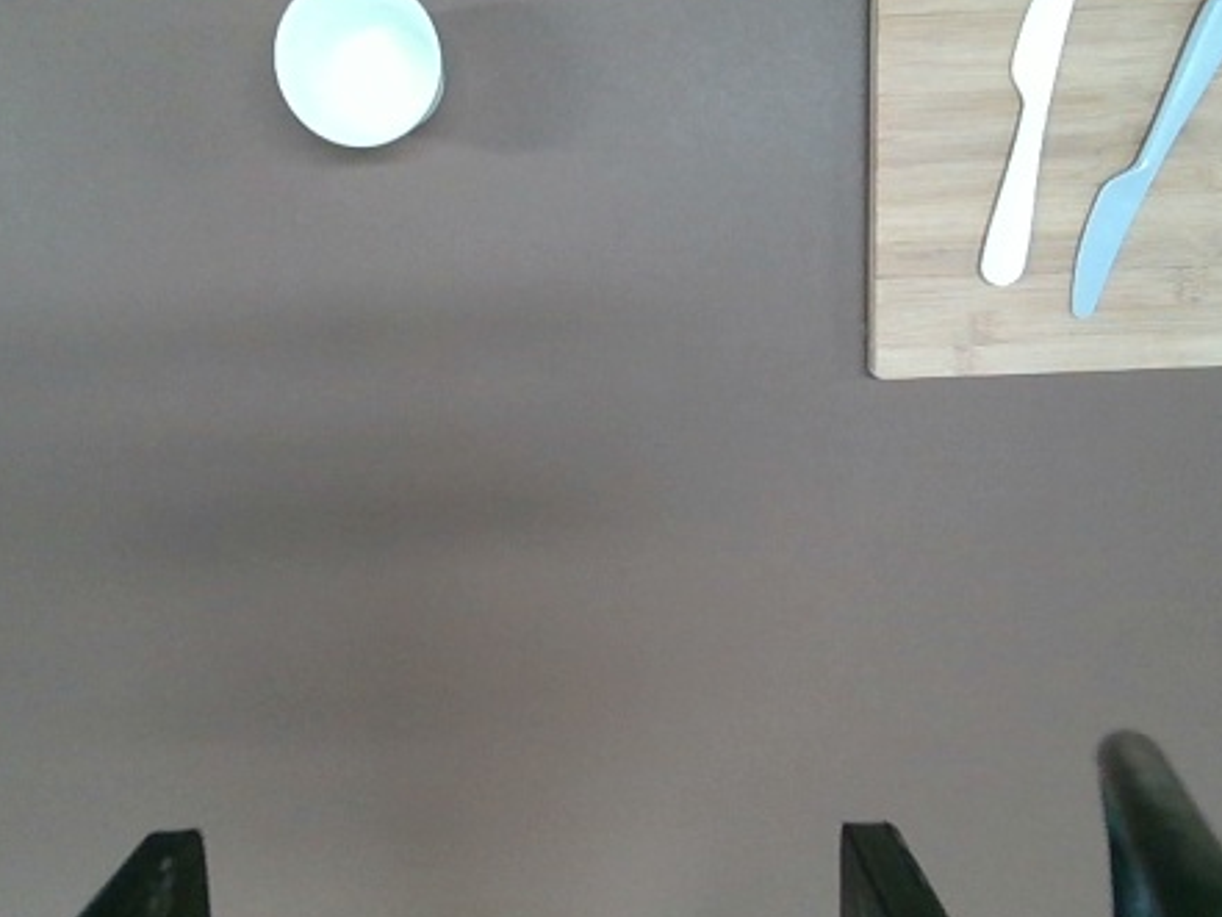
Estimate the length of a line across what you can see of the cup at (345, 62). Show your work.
Real size: about 7.8 cm
Opposite edges: (282, 84), (437, 32)
Size in the image = sqrt((437 - 282)^2 + (84 - 32)^2) = 163 px
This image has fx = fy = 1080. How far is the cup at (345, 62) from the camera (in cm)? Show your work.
Depth = focal length * real size / size in the image = 1080 * 7.8 / 163 = 51.7 cm
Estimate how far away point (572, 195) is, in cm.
57.8
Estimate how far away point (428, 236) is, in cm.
58.6
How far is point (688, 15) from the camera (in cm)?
55.5
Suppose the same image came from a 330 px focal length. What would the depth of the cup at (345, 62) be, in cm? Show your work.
Depth = focal length * real size / size in the image = 330 * 7.8 / 163 = 15.8 cm
